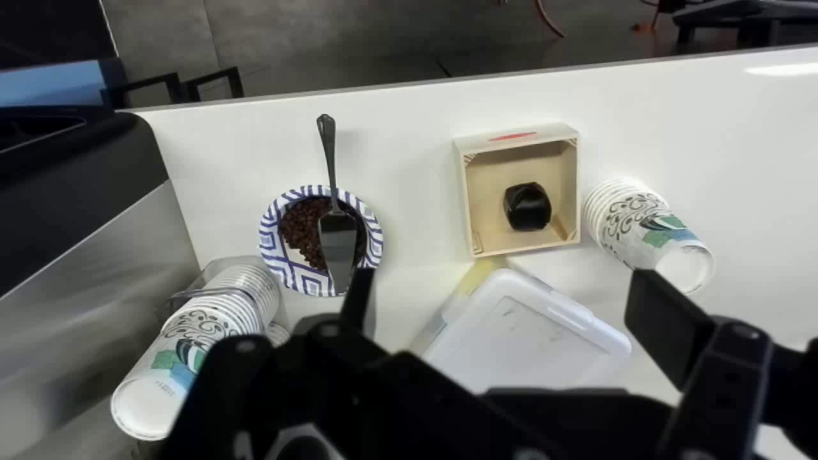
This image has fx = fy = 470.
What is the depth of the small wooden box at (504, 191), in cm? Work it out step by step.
Real size ≈ 14.2 cm
Opposite edges: (463, 197), (577, 182)
Size in the image = √((577 - 463)² + (197 - 182)²) = 115 px
Depth = focal length · real size / size in the image = 470 · 14.2 / 115 = 58.0 cm
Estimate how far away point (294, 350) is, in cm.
11.5
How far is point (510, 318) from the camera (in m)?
0.56
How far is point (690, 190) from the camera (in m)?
0.64
